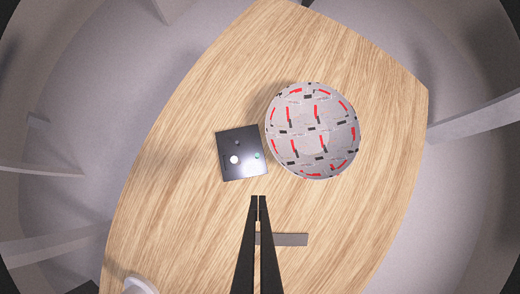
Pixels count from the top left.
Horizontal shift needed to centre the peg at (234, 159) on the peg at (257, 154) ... 3.1cm
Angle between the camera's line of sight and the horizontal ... 81 degrees
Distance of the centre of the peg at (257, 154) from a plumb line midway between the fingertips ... 5.4cm
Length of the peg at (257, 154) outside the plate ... 2.8cm
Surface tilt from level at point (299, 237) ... 0 degrees
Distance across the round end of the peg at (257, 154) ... 0.7cm
